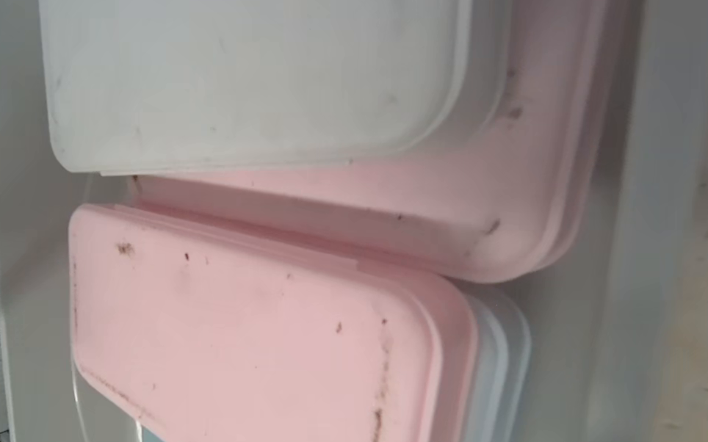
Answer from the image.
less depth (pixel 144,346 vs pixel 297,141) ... pixel 297,141
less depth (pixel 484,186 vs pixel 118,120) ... pixel 484,186
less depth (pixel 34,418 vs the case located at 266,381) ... the case located at 266,381
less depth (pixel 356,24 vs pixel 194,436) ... pixel 356,24
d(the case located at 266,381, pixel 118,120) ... 11.5 centimeters
